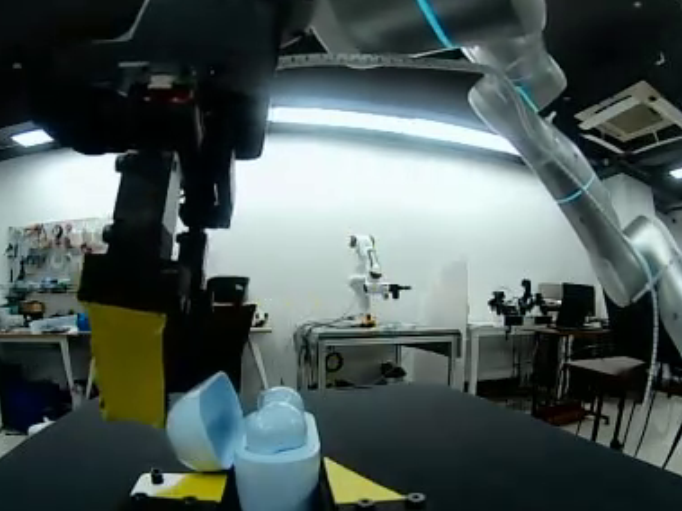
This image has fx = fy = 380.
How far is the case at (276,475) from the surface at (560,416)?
~11.3 ft
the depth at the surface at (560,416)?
~8.7 ft
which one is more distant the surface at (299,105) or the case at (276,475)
the surface at (299,105)
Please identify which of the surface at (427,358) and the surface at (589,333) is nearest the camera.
the surface at (589,333)
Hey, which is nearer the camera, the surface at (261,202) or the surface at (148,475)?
the surface at (148,475)
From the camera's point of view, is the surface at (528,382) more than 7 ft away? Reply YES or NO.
YES
